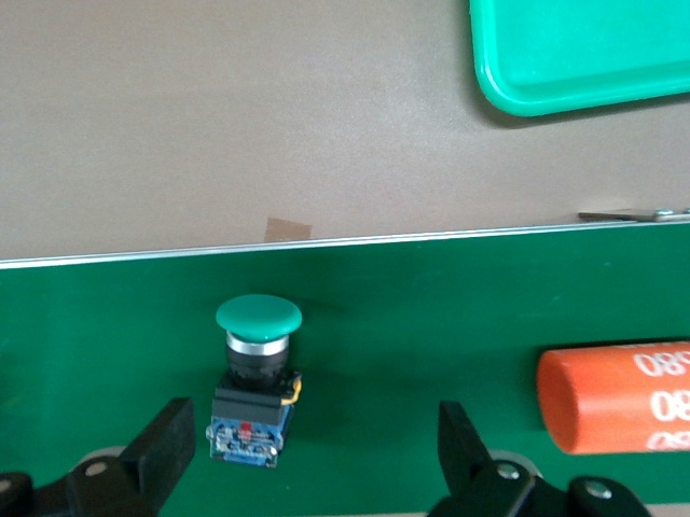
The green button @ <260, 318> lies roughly 2.1 in from the fingertips.
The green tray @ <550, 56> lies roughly 9.6 in from the fingertips.
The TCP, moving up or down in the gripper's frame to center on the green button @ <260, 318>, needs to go 1.2 in up.
